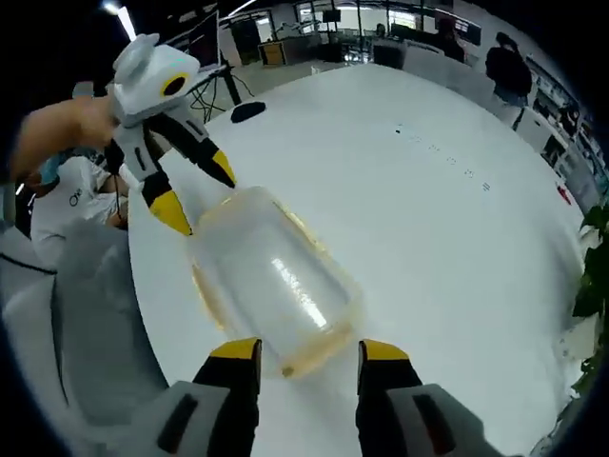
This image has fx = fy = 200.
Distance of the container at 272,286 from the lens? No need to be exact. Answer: 23 cm
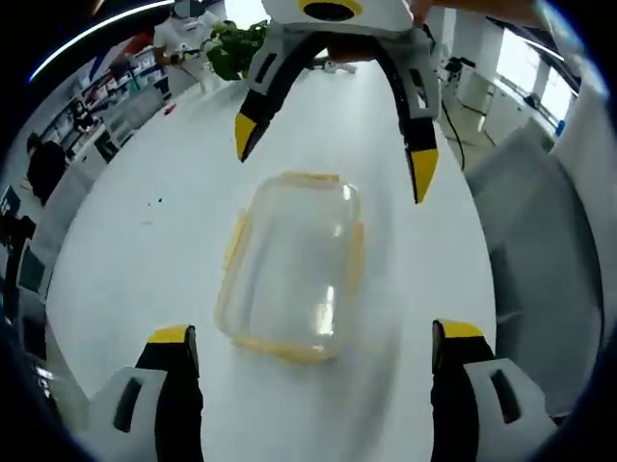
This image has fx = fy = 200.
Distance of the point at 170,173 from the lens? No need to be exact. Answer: 36 cm
